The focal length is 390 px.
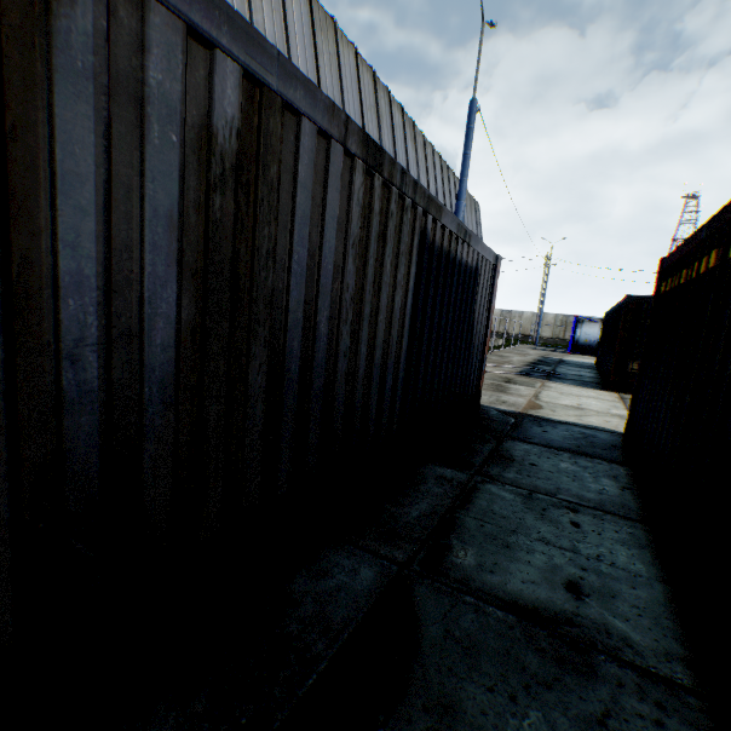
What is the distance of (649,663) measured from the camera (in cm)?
213

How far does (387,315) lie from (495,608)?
2402 millimetres

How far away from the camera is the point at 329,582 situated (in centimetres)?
250

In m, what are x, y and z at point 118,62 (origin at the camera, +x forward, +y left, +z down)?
(1.38, 0.88, -1.08)

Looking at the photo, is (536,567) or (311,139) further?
(536,567)

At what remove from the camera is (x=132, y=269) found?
153 cm

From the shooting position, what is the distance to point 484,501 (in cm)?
388

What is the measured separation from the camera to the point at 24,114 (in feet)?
3.87

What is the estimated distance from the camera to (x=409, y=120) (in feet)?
63.6

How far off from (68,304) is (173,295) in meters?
0.41

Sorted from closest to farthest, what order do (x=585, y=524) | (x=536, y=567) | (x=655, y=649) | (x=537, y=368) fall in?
(x=655, y=649) < (x=536, y=567) < (x=585, y=524) < (x=537, y=368)

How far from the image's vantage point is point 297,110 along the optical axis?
2.16 meters

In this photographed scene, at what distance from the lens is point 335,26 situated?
13385 millimetres

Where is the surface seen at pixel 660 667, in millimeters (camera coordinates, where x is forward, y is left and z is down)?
(2118, -1613, 1653)

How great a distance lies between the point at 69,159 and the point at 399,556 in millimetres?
2904

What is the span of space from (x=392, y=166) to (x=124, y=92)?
219 cm

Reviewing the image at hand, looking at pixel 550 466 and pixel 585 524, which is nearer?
pixel 585 524

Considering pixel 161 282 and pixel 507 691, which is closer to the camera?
pixel 161 282

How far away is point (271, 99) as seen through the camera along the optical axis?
1996mm

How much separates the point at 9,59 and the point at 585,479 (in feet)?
18.6

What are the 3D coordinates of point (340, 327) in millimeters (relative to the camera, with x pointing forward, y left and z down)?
(2893, 185, -283)

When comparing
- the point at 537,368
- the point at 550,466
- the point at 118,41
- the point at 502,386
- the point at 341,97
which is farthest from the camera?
the point at 537,368

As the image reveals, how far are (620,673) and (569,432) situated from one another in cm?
533
